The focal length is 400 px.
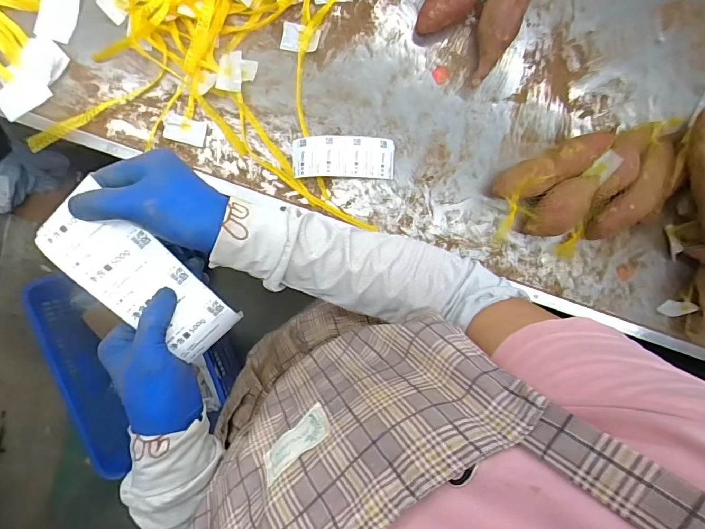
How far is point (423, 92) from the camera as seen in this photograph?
23.56 inches

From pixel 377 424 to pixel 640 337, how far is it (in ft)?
1.900

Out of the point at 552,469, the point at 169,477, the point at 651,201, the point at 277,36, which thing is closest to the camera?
the point at 552,469

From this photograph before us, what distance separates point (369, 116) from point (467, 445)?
1.637 ft

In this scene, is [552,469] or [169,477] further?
[169,477]

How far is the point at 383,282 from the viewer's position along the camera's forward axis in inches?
13.95

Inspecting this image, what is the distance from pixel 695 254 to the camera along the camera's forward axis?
50.1cm

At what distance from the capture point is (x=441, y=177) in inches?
23.75

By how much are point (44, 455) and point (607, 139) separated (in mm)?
1839

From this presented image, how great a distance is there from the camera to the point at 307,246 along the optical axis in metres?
0.334

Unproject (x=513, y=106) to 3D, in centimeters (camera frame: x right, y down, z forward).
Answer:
(23.7, -23.3, 59.0)

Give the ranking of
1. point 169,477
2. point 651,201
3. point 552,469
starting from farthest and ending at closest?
point 651,201, point 169,477, point 552,469

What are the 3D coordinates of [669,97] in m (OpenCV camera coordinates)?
(0.454, -0.239, 0.573)

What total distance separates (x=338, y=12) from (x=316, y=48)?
0.066 m

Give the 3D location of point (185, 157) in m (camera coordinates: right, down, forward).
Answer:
(-0.249, -0.159, 0.598)

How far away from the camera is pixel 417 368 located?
0.284 metres

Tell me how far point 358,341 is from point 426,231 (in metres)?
0.316

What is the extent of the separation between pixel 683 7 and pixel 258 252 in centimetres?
70.4

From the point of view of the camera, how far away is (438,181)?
60.4 centimetres

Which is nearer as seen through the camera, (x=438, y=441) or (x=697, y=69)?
(x=438, y=441)

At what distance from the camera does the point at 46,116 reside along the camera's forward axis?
584mm

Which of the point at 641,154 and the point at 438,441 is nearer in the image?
the point at 438,441

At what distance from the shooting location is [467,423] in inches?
9.19
